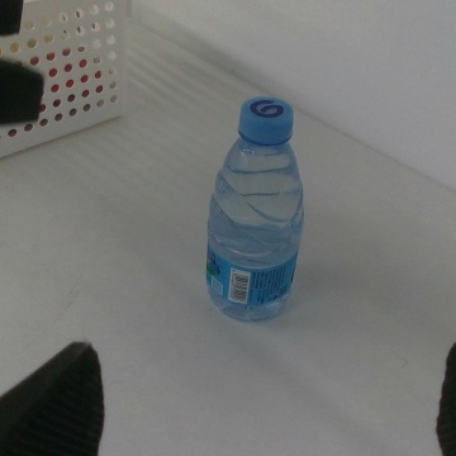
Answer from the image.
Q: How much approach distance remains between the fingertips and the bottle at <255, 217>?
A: ~9.3 in
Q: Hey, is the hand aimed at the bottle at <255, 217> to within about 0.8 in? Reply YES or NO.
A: NO
